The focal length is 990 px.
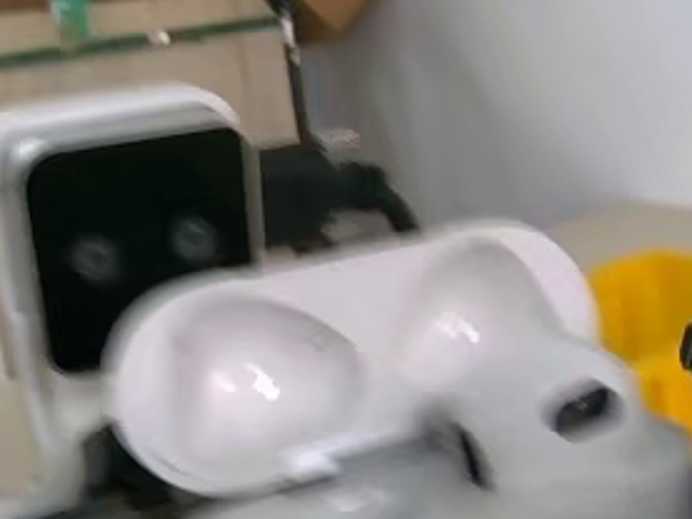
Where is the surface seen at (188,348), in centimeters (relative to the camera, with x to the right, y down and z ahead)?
(-2.1, 1.2, 13.2)

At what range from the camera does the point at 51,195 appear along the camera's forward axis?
0.579ft

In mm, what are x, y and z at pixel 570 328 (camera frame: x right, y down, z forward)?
(29, 9, 132)

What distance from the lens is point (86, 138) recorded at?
0.576ft

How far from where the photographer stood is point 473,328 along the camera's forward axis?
5.36 inches

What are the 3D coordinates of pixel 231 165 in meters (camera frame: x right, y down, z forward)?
(-0.023, -0.018, 0.192)

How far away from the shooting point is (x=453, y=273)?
0.467ft

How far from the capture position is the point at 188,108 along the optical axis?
0.617 ft

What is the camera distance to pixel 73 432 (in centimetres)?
17.9

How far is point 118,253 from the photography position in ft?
0.605

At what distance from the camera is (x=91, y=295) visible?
18.4 cm

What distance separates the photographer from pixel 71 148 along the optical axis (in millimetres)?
175
